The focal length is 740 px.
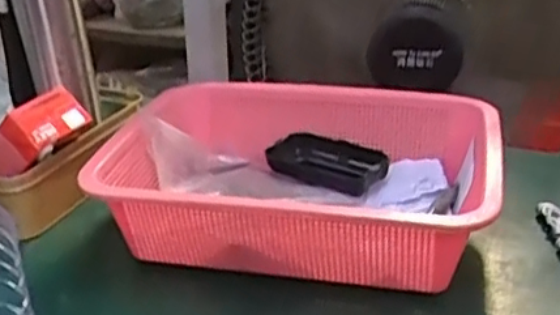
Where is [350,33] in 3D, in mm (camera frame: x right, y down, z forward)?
(71, -124, 739)

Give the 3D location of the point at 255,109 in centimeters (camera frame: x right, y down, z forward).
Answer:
(-2.3, -4.5, 69.3)

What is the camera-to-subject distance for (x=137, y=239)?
1.807 feet

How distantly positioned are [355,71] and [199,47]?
18.5 cm

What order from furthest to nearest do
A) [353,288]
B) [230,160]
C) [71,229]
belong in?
[230,160] → [71,229] → [353,288]

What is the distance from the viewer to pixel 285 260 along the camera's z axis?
1.739 ft

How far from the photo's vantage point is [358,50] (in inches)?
29.70

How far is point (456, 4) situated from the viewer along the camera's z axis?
755 millimetres

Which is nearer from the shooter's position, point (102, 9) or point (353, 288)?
point (353, 288)

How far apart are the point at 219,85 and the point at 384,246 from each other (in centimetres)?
26.4

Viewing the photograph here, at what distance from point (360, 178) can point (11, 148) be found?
285 millimetres

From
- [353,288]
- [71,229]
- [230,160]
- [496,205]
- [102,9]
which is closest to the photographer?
[496,205]

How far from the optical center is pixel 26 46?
0.646 m

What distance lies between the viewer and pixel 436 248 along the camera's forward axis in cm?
48.1

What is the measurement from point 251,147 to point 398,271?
0.234 m

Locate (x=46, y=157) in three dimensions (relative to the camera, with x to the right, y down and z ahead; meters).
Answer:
(-0.191, 0.000, 0.601)

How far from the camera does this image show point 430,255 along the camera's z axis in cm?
48.6

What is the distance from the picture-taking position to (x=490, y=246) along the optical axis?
0.585 metres

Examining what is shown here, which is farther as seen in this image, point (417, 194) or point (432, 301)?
point (417, 194)

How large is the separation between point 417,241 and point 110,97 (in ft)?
1.320

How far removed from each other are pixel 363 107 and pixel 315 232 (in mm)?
204

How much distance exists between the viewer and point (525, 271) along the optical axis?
1.828 ft

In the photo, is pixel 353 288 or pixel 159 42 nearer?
pixel 353 288
